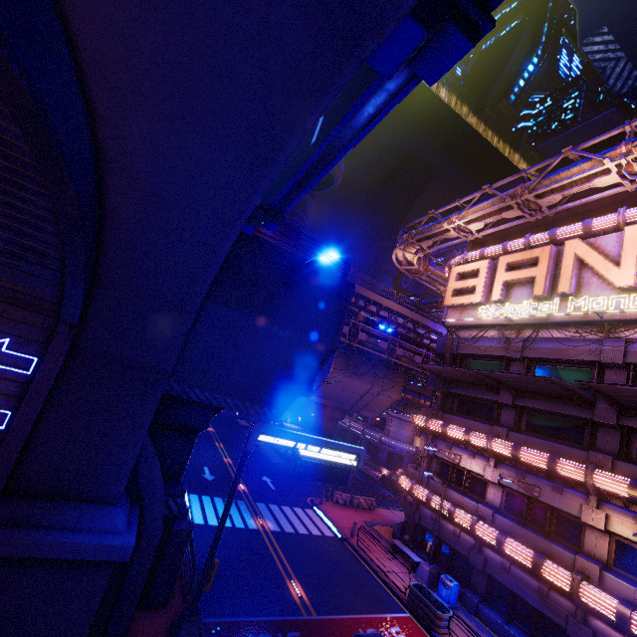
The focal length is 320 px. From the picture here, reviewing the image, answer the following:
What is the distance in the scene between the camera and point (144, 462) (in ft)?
34.3

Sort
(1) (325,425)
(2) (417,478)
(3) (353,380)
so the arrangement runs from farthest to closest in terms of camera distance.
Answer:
(1) (325,425) → (3) (353,380) → (2) (417,478)

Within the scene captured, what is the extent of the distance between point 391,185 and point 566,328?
70.1m

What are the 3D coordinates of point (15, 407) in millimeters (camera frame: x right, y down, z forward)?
(-7601, 2234, 7988)

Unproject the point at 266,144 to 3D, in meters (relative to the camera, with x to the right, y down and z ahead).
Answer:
(-0.67, -2.22, 4.07)

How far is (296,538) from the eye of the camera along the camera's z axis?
65.8 feet

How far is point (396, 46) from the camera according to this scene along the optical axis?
8.59 feet

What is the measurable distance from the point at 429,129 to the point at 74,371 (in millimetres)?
83469

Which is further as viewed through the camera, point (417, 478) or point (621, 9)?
point (417, 478)

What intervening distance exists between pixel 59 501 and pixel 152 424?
432 centimetres

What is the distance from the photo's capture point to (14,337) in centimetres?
805

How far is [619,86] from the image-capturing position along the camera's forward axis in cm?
549

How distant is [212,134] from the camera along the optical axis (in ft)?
13.8

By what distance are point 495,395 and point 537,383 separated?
4673 millimetres

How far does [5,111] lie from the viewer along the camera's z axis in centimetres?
408

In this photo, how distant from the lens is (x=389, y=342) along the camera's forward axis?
112 feet

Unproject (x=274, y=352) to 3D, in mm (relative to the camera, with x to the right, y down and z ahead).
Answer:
(-1606, 1245, 11547)

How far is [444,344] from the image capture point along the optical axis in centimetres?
2562

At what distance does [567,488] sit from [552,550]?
304 cm

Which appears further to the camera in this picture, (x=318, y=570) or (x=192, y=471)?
(x=192, y=471)

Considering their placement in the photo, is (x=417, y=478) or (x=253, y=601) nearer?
(x=253, y=601)

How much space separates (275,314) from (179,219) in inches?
196

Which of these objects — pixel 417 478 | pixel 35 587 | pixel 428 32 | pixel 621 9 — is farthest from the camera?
pixel 417 478
